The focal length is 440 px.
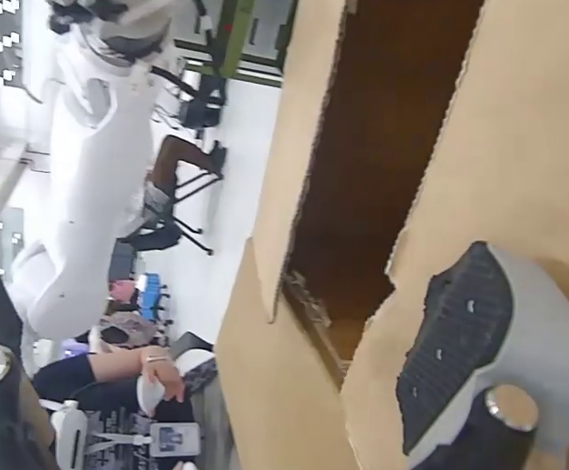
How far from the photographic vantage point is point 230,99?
3331mm

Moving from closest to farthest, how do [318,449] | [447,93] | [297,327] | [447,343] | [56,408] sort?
[447,343] < [318,449] < [297,327] < [447,93] < [56,408]

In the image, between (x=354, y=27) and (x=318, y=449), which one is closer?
(x=318, y=449)

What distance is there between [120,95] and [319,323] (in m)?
0.251

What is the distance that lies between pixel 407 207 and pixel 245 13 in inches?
61.55

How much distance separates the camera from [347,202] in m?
0.331

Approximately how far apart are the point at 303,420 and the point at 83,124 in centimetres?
30.6

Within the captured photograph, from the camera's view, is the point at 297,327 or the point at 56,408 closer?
the point at 297,327

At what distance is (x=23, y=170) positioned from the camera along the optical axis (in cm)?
580.6

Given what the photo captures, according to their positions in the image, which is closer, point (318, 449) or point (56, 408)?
point (318, 449)

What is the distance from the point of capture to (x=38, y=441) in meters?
0.072

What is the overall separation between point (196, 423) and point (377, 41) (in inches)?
35.48

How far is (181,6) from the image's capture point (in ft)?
0.876

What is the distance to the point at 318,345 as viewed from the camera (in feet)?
0.782

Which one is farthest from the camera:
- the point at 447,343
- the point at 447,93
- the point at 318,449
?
the point at 447,93

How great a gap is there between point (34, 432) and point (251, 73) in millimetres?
1925

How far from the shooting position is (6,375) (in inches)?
2.97

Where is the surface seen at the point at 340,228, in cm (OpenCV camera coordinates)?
(4.1, -0.4, 34.0)

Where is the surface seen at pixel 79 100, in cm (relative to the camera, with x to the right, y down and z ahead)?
(-18.4, -12.0, 36.3)

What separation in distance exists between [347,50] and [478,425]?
255 millimetres

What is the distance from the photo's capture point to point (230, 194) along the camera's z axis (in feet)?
9.992

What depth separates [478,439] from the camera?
0.071 metres

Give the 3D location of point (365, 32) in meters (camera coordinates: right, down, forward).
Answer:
(0.050, -0.128, 0.278)
